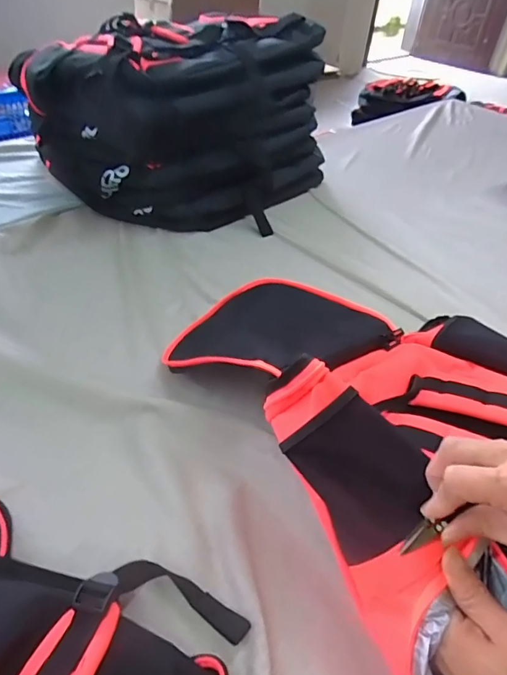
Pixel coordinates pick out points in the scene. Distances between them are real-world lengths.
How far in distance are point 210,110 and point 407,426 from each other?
0.593 metres

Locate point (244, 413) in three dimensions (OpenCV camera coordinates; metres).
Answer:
(-0.011, 0.093, 0.561)

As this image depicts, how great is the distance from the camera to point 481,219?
0.997 m

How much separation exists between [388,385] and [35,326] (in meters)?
0.502

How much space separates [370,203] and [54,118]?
650mm

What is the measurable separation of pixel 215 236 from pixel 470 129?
2.860ft

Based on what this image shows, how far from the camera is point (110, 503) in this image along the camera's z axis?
0.490m

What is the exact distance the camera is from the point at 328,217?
93.2cm

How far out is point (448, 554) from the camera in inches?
13.54

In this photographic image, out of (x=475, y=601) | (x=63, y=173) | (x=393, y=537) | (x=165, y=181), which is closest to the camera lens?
(x=475, y=601)

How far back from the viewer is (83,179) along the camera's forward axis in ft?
2.905

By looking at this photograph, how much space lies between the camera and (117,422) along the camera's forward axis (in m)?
0.545

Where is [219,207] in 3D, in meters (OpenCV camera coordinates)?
(-0.065, -0.248, 0.867)

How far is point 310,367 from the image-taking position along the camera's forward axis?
0.385 m

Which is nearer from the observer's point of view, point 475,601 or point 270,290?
point 475,601

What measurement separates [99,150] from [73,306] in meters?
0.307

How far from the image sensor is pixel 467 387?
1.776 feet

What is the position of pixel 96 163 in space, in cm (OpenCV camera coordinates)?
(-28.9, -32.2, 83.7)

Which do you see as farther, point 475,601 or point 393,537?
point 393,537

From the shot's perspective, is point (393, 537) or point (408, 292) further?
point (408, 292)

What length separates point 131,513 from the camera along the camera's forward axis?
485 mm

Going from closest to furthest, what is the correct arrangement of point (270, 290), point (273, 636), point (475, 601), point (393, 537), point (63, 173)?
point (475, 601), point (393, 537), point (273, 636), point (270, 290), point (63, 173)

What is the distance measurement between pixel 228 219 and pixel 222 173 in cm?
9.7
